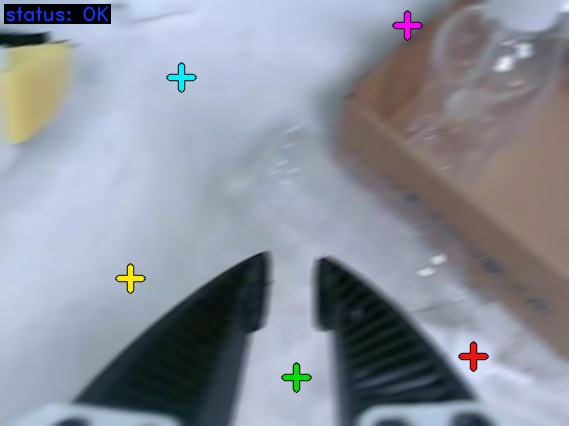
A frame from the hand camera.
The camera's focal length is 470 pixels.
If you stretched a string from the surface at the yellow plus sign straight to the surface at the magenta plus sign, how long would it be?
Estimated: 9 inches.

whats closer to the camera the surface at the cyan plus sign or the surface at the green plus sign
It's the surface at the green plus sign.

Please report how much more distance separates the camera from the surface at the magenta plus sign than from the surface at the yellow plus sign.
Just about 3 inches.

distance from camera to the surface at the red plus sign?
It's about 8 inches away.

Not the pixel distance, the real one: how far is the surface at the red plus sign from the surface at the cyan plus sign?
Just about 9 inches.

